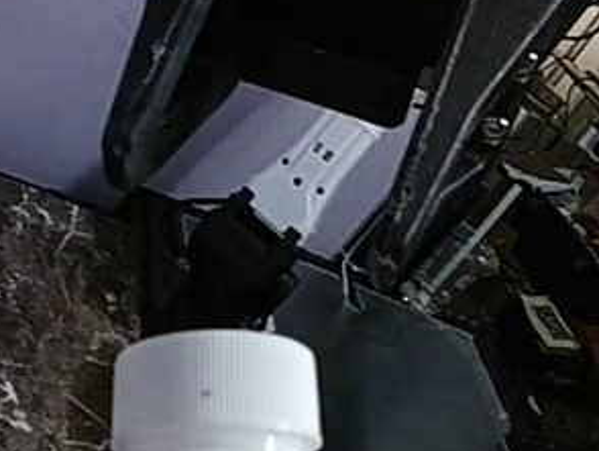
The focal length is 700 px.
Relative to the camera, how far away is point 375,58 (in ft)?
0.617

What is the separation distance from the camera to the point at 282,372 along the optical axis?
86 mm

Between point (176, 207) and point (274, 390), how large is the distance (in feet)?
2.307

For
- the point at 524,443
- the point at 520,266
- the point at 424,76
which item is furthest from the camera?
the point at 520,266

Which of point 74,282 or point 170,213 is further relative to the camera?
point 170,213

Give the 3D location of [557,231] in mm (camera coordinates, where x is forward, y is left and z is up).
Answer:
(3503, -1348, -10)

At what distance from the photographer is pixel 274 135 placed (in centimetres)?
76.6

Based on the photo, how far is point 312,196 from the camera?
52.3 centimetres

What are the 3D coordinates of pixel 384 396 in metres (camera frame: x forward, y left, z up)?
(0.742, -0.094, -0.183)

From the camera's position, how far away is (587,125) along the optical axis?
2.909 feet

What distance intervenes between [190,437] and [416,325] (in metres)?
0.867

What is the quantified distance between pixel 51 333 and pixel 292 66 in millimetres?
397

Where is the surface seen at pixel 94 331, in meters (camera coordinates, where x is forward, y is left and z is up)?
(0.550, 0.167, -0.086)

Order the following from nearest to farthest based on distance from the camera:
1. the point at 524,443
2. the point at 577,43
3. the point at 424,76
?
the point at 424,76 < the point at 577,43 < the point at 524,443

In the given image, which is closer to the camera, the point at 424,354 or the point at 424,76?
the point at 424,76

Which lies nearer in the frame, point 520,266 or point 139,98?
point 139,98

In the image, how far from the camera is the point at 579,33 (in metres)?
0.758

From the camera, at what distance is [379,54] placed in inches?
7.33

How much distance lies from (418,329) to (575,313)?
289.6 cm

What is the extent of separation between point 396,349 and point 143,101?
2.448 ft

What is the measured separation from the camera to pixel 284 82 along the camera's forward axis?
0.197 metres

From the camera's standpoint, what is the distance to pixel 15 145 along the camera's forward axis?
691 millimetres

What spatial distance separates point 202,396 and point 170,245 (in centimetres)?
63.4
